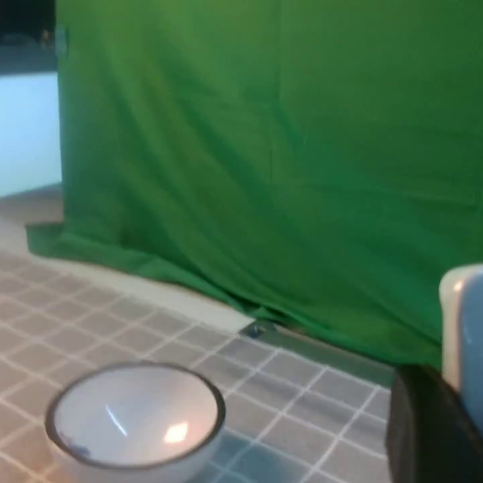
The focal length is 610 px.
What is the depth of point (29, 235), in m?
0.796
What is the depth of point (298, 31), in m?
0.531
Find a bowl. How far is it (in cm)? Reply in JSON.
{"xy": [136, 416], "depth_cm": 42.4}
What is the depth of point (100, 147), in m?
0.707
